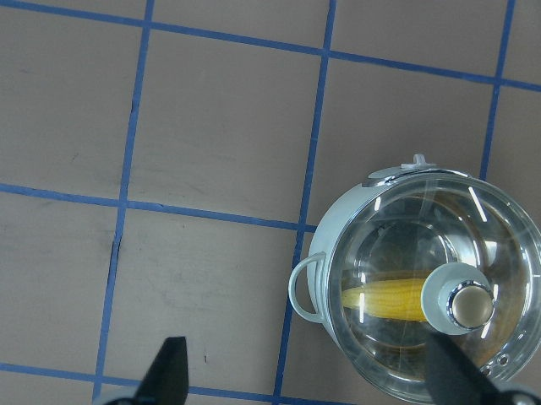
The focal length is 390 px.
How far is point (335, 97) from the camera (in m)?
0.530
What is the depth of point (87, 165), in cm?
51.6
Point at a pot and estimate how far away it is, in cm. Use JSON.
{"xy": [338, 252], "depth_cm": 39.9}
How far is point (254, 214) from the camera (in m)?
0.529
